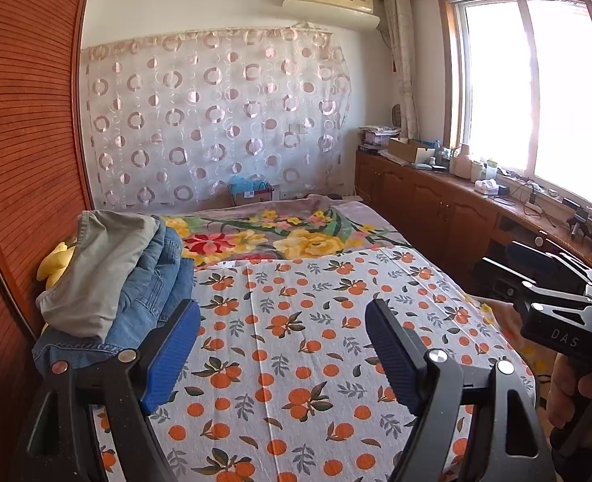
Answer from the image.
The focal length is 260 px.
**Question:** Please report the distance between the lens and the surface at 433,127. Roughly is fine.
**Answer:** Roughly 1.75 metres.

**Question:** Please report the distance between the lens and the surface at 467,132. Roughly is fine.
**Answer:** Roughly 1.54 metres.

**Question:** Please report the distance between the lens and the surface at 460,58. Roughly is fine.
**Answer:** Roughly 1.31 metres.

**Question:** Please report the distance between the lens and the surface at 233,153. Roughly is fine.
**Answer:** Roughly 1.97 metres.

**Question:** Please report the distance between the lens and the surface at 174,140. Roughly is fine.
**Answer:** Roughly 1.77 metres.

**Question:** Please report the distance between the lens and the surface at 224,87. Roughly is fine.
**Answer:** Roughly 1.71 metres.

